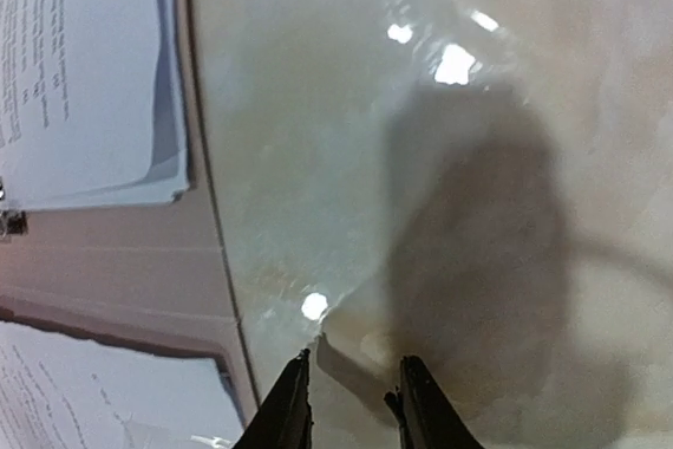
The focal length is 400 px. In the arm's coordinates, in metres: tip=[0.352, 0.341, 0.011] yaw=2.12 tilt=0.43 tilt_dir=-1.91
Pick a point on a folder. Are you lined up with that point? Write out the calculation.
Folder: at (111, 264)
Spot straight below the gripper: (358, 366)
Error right in the image ≈ -0.085 m
Error up in the image ≈ 0.019 m
Image right, in the arm's axes = (cos(yaw), sin(yaw)) = (cos(2.12), sin(2.12)) = (-0.522, 0.853)
Image up, in the arm's axes = (-sin(yaw), cos(yaw)) = (-0.853, -0.522)
Move = error right × image right + error up × image up = -0.085 × (-0.522, 0.853) + 0.019 × (-0.853, -0.522) = (0.028, -0.082) m
Target = tip + move = (0.352, 0.341) + (0.028, -0.082) = (0.380, 0.259) m
Distance to move = √(0.028² + (-0.082)²) = 0.087 m
Lined up (within 0.02 m)? 0.087 ≥ 0.02, so no
